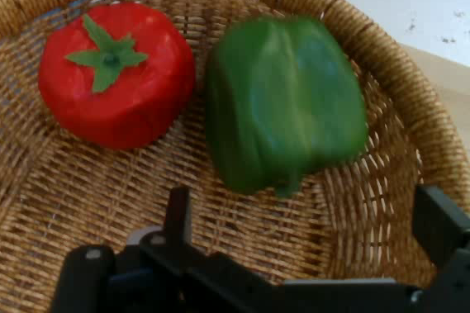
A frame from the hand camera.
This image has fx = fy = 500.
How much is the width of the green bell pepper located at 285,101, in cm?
roughly 7.3 cm

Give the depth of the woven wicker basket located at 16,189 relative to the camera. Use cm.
roughly 27.8 cm

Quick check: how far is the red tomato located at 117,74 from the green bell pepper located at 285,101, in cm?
roughly 8.0 cm

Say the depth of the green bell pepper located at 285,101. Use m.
roughly 0.214 m

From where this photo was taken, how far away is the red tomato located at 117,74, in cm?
roughly 23.5 cm

